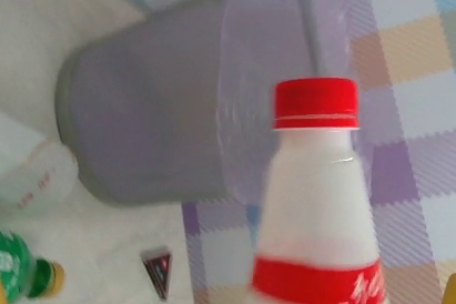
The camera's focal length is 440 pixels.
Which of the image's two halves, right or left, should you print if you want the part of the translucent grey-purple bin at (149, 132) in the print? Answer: left
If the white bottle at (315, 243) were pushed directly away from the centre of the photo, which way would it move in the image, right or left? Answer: right
